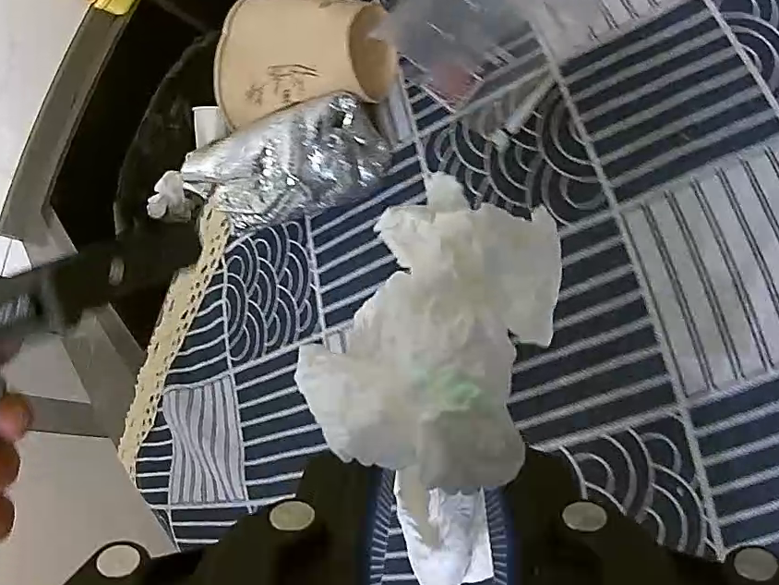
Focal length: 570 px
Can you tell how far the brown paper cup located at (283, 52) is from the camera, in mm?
259 millimeters

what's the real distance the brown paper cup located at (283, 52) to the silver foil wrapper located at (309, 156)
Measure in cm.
6.5 centimeters

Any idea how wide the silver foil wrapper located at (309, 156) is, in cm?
5.0 centimeters

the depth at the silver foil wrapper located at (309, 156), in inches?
9.4 inches

